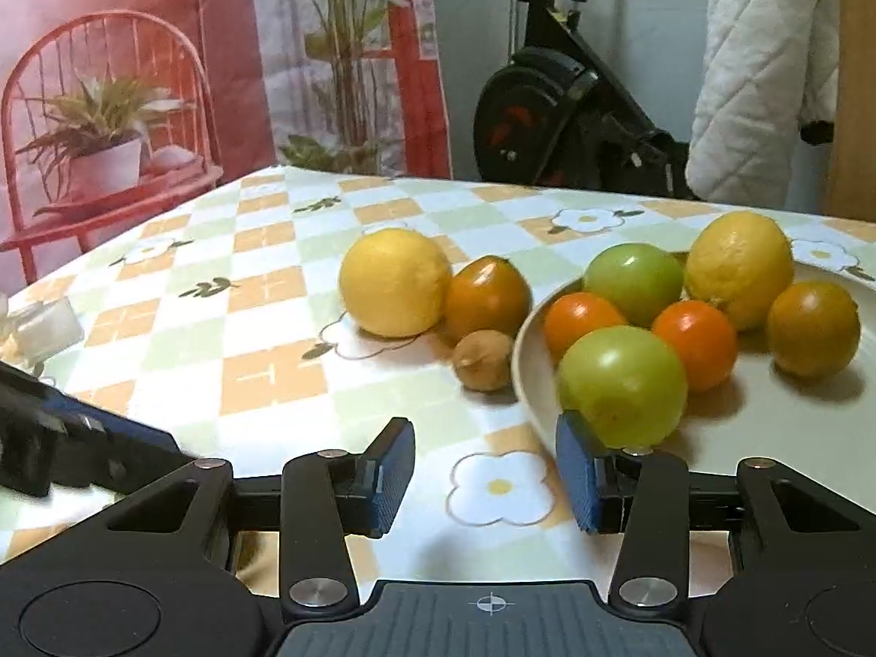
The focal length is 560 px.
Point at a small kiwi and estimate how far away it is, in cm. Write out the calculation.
Pixel: (483, 362)
Edges: (479, 392), (483, 329)
Size in the image = √((483 − 479)² + (392 − 329)²) = 63 px
True size ≈ 2.7 cm
Distance from the camera = focal length × true size ÷ size in the image = 560 × 2.7 ÷ 63 = 24.0 cm
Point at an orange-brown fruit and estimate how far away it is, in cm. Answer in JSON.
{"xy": [486, 300], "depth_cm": 25.7}
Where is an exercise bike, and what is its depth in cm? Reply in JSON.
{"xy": [571, 103], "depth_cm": 116.7}
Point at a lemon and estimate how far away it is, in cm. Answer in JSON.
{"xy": [740, 268], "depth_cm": 23.4}
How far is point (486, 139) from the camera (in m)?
1.47
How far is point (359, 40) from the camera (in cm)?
102.0
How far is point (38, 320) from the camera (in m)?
0.30
